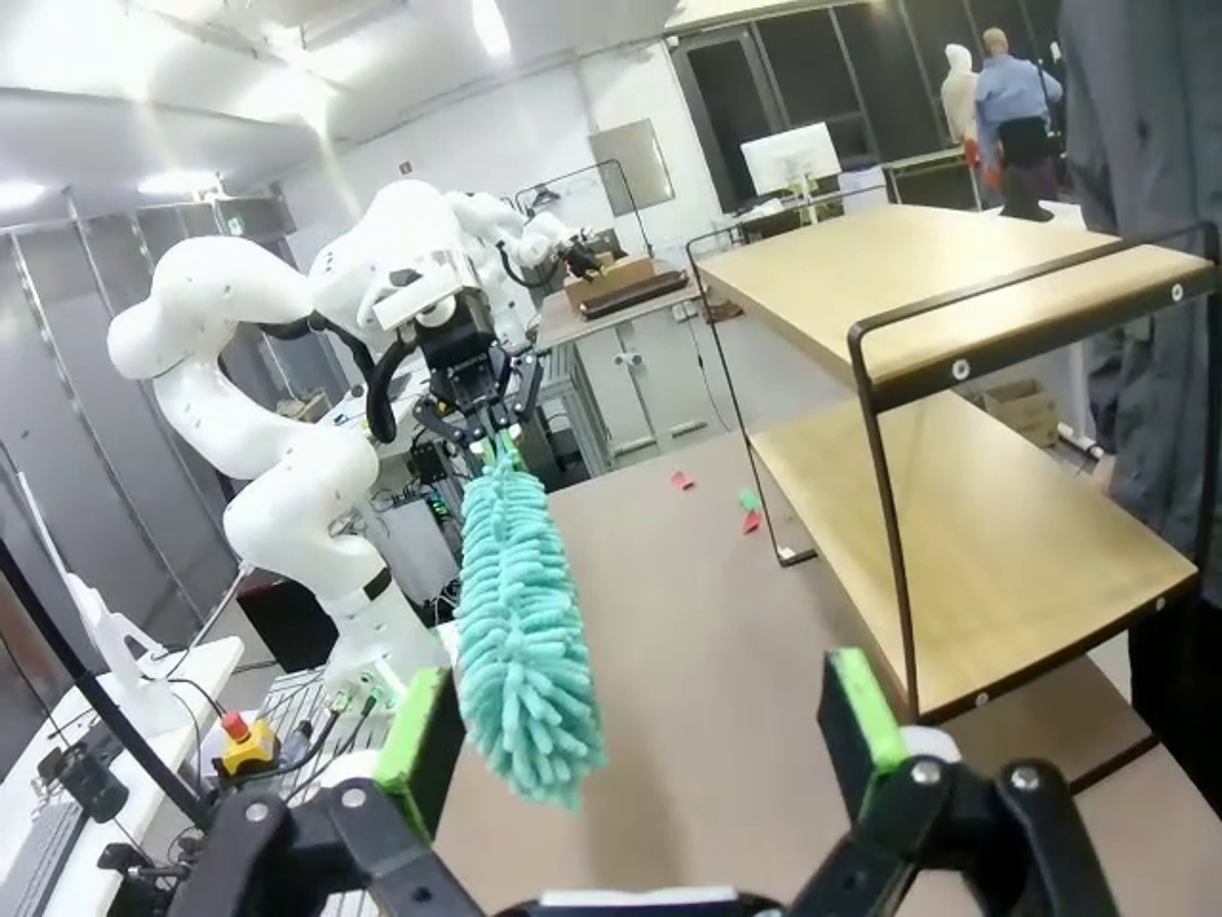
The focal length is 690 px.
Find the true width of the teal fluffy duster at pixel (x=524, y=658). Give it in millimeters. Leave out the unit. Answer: 65
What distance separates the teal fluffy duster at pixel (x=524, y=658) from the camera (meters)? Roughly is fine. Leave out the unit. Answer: 0.32
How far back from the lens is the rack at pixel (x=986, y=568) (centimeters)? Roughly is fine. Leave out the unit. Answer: 38
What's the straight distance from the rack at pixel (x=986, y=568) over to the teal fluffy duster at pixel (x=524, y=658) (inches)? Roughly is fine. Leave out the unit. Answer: 11
